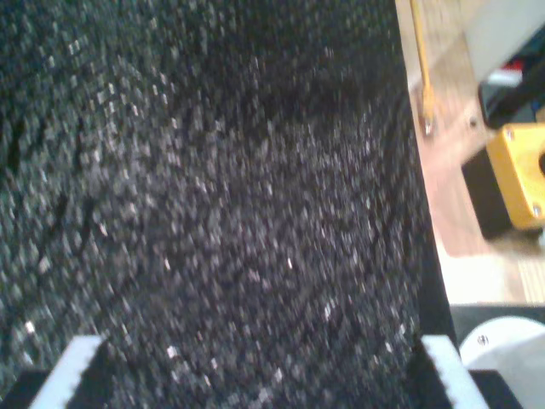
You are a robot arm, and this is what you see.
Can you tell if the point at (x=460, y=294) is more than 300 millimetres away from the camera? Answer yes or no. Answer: Yes
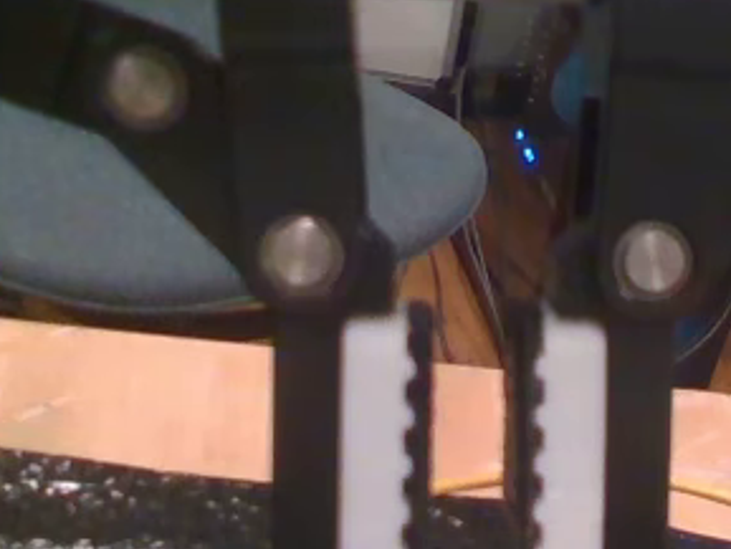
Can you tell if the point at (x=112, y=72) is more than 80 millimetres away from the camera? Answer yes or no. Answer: Yes
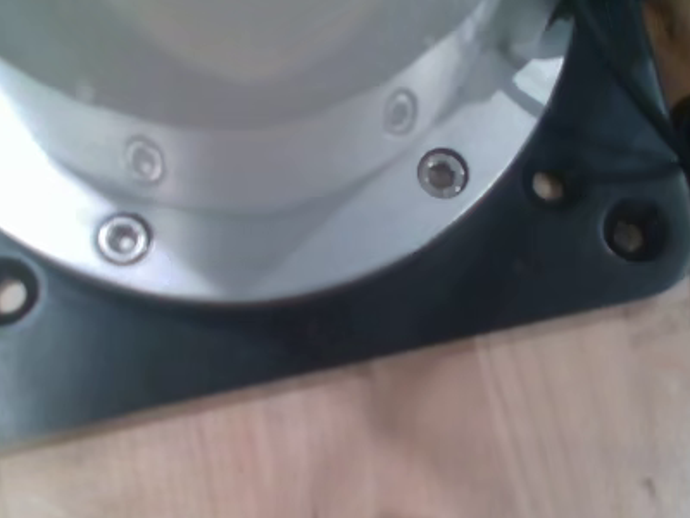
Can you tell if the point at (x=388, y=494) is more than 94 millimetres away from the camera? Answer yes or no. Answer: Yes
